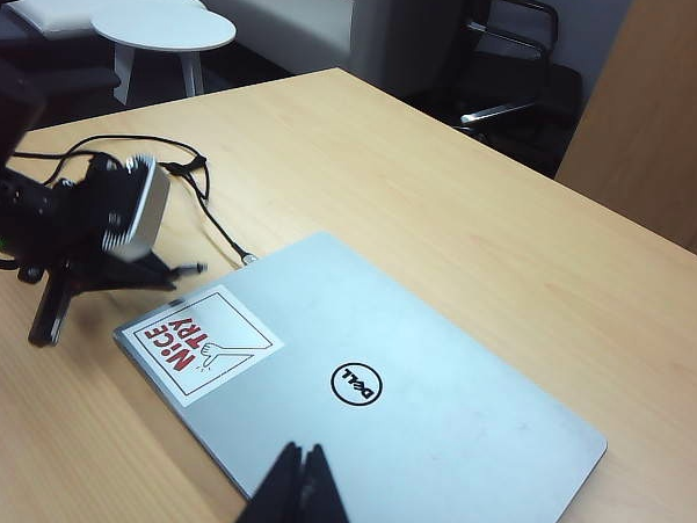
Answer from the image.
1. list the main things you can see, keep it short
laptop, sticker, black cable, wooden table, small white round table, chair, black device with a silver part
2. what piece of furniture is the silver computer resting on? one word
table
3. depth of pixel [208, 338]
Give it in millimeters. Tell me briefly.
423 millimeters from the camera.
4. Pixel [230, 36] and the red-and-white sticker located at [198, 339]: which is further from the camera? Answer in a sentence.
Pixel [230, 36] is more distant.
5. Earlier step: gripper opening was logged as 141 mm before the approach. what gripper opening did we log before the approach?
The logged gripper opening was 141 mm.
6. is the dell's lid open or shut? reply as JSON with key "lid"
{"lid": "shut"}
7. How far off is pixel [193, 8] from whoever took this picture in millimeters? Answer in a sentence.
It's roughly 2278 millimeters from the lens.
